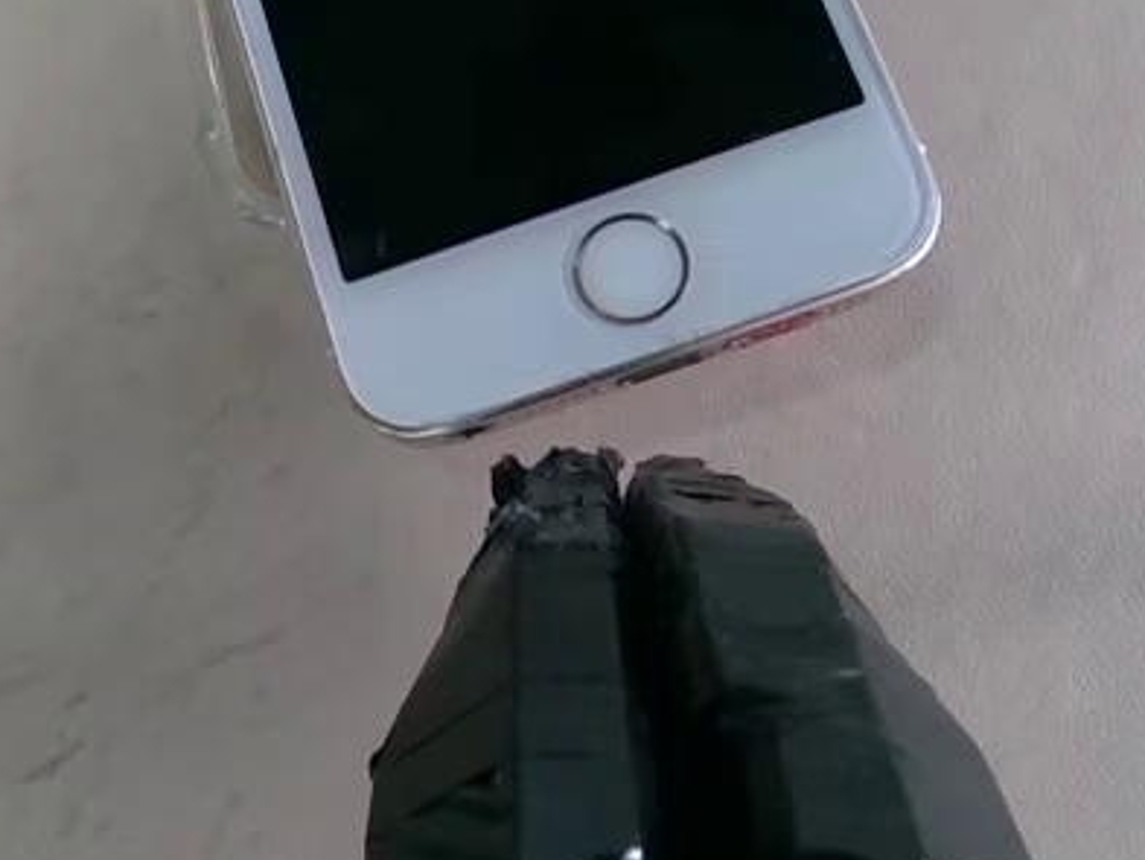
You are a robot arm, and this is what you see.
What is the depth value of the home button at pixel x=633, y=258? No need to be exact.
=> 11 cm
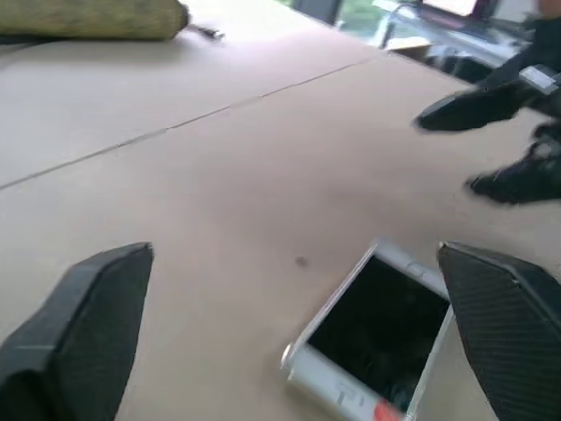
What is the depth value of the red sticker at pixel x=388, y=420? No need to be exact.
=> 16 cm
